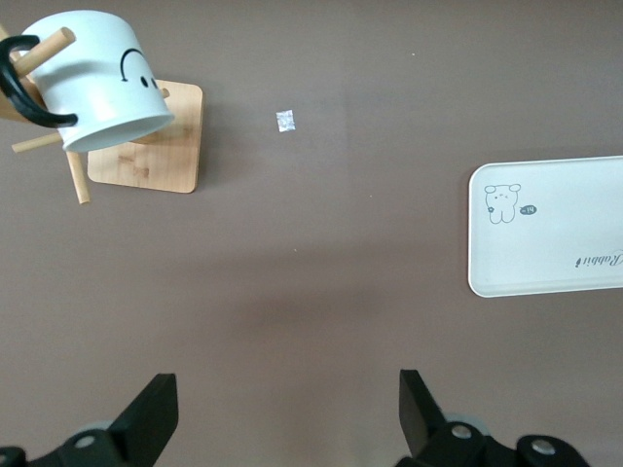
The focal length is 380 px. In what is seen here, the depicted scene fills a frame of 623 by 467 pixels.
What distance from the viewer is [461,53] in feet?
1.86

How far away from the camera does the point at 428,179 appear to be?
0.60 meters

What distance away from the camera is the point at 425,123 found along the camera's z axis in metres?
0.58

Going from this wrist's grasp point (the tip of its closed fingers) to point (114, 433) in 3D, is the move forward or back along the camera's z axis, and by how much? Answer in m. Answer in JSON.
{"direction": "back", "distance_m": 0.052}

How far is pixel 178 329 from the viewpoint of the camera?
620 mm

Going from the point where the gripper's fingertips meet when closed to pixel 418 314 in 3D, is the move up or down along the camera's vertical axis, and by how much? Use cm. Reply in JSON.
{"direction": "down", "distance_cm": 6.7}

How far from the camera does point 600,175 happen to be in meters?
0.60

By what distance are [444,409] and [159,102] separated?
65.4 cm

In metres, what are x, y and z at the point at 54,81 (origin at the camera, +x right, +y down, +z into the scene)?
(-0.199, -0.120, 0.285)

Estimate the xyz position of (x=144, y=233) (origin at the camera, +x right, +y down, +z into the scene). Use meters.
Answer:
(-0.268, -0.008, 0.592)

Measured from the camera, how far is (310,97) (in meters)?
0.57

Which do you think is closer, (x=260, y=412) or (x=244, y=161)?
(x=244, y=161)

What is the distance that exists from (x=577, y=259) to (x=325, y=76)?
1.679ft

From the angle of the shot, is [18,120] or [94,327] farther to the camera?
[94,327]

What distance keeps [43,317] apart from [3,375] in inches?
4.85

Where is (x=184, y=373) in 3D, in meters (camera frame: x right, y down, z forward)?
(-0.220, 0.229, 0.634)

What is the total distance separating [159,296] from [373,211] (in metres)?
0.37

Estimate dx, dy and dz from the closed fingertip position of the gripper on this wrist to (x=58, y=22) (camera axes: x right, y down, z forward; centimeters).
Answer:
(-17.9, -22.2, 11.3)

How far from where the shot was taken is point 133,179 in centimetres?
56.9

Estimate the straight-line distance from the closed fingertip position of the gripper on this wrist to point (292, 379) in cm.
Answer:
51.3

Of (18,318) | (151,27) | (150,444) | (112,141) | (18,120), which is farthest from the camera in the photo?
(18,318)

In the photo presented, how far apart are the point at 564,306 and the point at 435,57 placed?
0.47 meters

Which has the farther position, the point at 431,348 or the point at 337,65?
the point at 431,348

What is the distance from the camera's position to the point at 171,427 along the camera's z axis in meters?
0.14

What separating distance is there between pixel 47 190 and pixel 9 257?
4.97 inches

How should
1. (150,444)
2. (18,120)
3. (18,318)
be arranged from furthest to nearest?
(18,318)
(18,120)
(150,444)

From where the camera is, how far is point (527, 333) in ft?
2.12
